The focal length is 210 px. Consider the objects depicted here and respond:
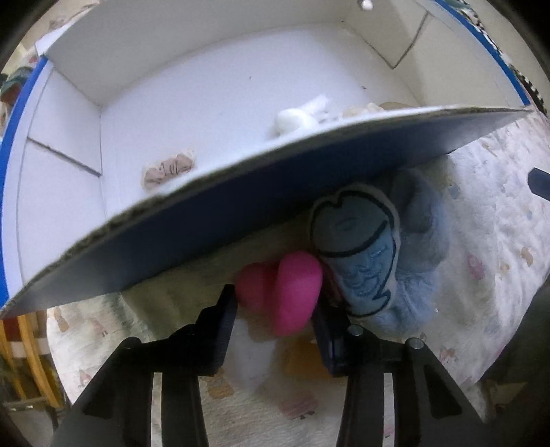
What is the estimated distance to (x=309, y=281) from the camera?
8.8cm

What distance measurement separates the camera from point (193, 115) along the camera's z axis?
0.474ft

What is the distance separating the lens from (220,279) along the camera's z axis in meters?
0.125

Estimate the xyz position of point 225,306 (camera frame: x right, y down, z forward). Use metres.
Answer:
(-0.023, 0.034, 0.095)

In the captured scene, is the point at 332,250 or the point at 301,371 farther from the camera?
the point at 301,371

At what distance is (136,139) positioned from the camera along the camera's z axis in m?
0.145

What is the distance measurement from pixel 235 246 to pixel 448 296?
0.158 metres

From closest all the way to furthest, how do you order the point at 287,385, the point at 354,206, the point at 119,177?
the point at 354,206 < the point at 287,385 < the point at 119,177

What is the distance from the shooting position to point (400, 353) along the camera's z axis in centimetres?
6.2

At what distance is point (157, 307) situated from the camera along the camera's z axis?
12.3 cm

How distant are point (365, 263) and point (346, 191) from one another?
2.9 centimetres

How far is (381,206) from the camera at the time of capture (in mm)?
75

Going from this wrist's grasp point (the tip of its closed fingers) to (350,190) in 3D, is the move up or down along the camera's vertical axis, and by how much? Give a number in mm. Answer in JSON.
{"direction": "up", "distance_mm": 52}

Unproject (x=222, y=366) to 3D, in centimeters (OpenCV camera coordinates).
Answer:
(-3.1, 8.2, 11.1)

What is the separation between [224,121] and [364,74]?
14.2cm

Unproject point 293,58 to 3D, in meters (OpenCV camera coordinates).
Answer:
(0.019, -0.166, 0.149)

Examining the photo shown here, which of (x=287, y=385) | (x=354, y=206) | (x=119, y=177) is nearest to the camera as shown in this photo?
(x=354, y=206)

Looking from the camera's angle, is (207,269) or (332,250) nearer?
(332,250)

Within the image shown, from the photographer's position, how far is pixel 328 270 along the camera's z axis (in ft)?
0.289

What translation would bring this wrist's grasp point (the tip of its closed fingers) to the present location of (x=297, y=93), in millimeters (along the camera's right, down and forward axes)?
(20, -150, 14)

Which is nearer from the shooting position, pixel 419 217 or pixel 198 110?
pixel 419 217

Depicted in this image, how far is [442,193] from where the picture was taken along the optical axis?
13.3 centimetres

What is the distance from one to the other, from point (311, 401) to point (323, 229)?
0.108 metres

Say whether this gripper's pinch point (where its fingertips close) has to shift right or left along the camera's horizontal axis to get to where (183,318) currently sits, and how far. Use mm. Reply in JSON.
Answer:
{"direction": "left", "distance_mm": 58}

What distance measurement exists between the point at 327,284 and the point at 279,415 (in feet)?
0.311

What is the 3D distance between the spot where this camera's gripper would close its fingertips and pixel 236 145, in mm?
101

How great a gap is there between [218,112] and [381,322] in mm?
176
